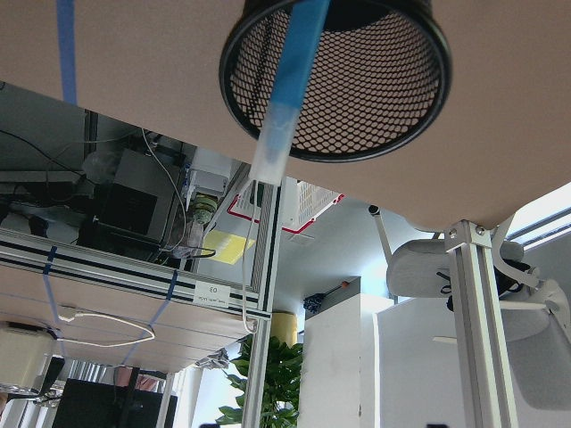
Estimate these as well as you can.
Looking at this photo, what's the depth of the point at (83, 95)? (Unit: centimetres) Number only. 32.4
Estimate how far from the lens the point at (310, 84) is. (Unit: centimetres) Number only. 22.5
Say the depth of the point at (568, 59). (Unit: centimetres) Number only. 25.4
